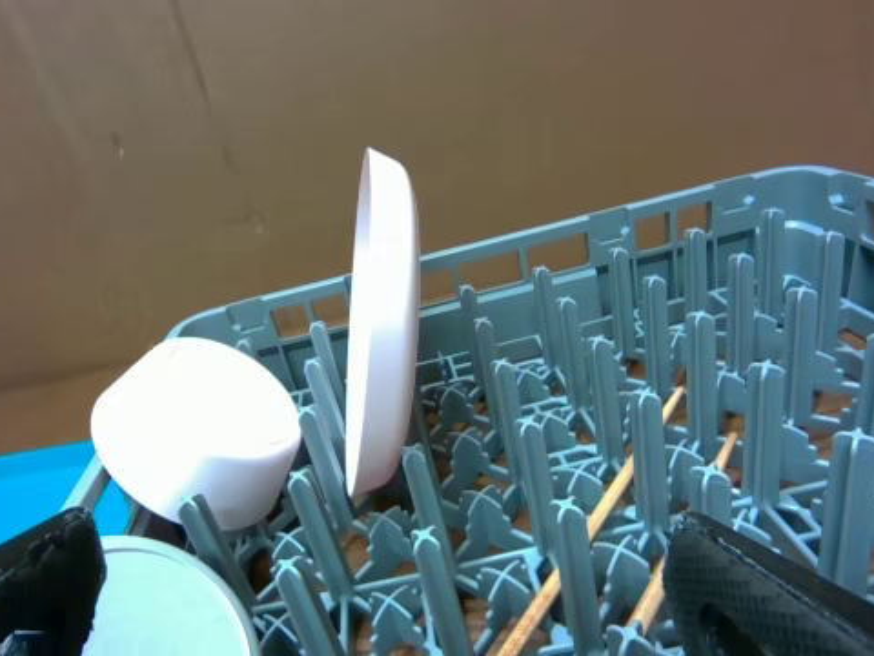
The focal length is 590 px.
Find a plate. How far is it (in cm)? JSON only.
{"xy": [383, 290], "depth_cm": 24.2}
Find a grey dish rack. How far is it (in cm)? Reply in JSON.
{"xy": [792, 294], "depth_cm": 29.9}
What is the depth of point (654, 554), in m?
0.28
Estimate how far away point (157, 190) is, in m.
0.59
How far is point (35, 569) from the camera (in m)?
0.08
